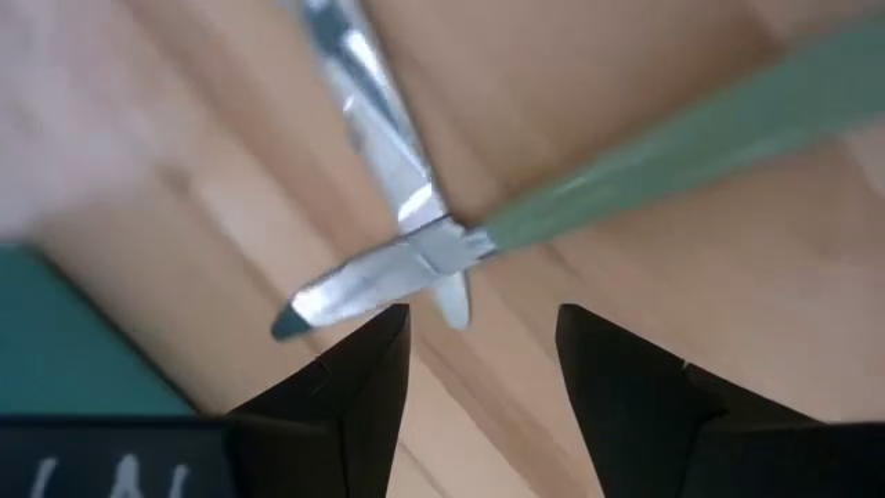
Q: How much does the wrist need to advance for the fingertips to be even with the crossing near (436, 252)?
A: The crossing near (436, 252): 1.8 inches.
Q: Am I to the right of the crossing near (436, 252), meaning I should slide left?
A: yes
